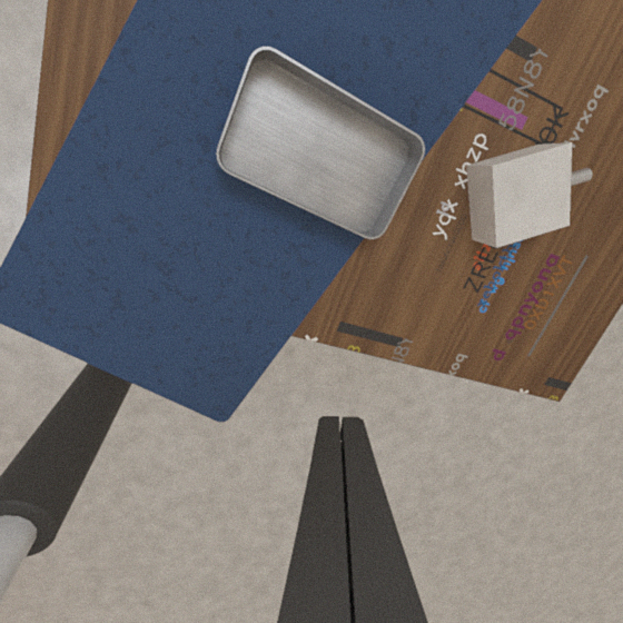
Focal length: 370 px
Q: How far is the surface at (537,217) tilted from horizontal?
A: 0°
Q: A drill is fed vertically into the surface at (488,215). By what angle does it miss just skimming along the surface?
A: 1°
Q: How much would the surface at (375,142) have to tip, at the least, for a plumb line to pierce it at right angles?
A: 0°
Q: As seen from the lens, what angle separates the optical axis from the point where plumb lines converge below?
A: 24°
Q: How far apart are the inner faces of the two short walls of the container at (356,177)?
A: 16 centimetres
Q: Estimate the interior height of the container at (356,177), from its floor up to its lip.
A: 3 centimetres
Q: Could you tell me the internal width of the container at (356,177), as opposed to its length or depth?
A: 9 centimetres
